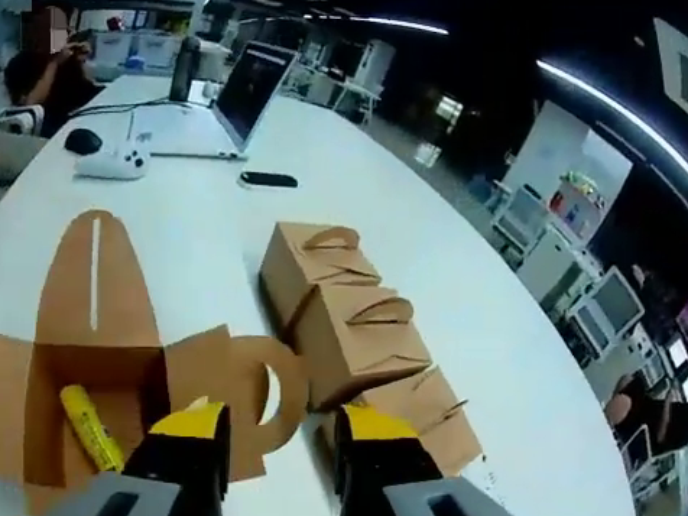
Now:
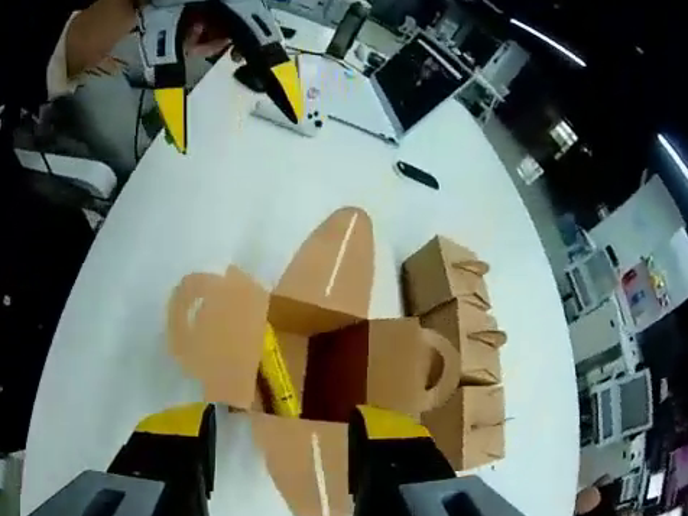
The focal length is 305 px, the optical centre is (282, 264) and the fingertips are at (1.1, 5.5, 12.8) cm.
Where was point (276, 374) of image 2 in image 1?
[92, 443]
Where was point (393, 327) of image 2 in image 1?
[192, 347]
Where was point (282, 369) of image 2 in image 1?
[98, 436]
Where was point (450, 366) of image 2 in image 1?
[286, 377]
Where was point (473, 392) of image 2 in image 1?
[386, 393]
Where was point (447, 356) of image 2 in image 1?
[282, 361]
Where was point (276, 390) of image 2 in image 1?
[99, 462]
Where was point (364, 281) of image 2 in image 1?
[135, 298]
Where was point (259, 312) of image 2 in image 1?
[20, 370]
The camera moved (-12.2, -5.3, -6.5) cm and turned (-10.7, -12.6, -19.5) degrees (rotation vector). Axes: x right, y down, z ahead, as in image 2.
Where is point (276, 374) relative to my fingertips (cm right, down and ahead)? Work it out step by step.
Match in image 1: (92, 443)
Lens distortion: too large to triangulate
Depth by eye ≈ 27.1 cm
Right of the camera ≈ -0.5 cm
Down from the camera ≈ 10.2 cm
Offset = (right, down, depth) - fingertips = (-0.5, 10.2, 27.1) - (1.1, 5.5, 12.8) = (-1.6, 4.7, 14.3) cm
Between the fingers? no
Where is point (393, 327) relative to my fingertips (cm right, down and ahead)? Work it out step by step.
Match in image 1: (192, 347)
Lens distortion: too large to triangulate
Depth by eye ≈ 25.4 cm
Right of the camera ≈ 9.9 cm
Down from the camera ≈ 5.6 cm
Offset = (right, down, depth) - fingertips = (9.9, 5.6, 25.4) - (1.1, 5.5, 12.8) = (8.8, 0.1, 12.6) cm
Between the fingers? no
